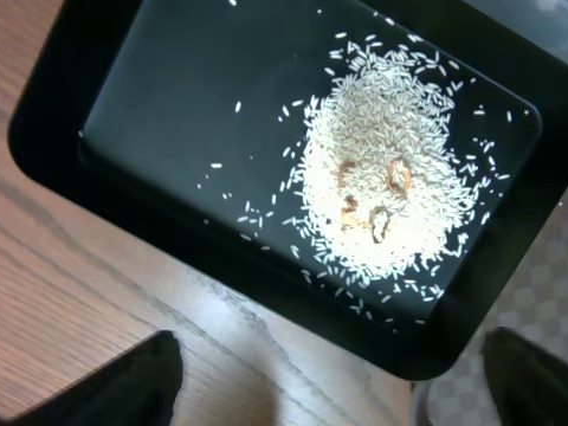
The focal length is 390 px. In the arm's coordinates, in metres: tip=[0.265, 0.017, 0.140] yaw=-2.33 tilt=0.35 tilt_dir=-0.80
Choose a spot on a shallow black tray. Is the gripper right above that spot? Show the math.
Shallow black tray: at (154, 211)
Where the gripper would land: (324, 243)
Error right in the image: about -0.106 m
Error up in the image: about 0.019 m
Image right, in the arm's axes = (cos(yaw), sin(yaw)) = (cos(-2.33), sin(-2.33)) = (-0.688, -0.725)
Image up, in the arm's axes = (-sin(yaw), cos(yaw)) = (0.725, -0.688)
Move = error right * image right + error up * image up = -0.106 * (-0.688, -0.725) + 0.019 * (0.725, -0.688) = (0.087, 0.064) m
Goal = tip + move = (0.265, 0.017) + (0.087, 0.064) = (0.352, 0.081) m
Length of the move = sqrt(0.087^2 + 0.064^2) = 0.108 m
Lined up (within 0.02 m)? 0.108 >= 0.02, so no
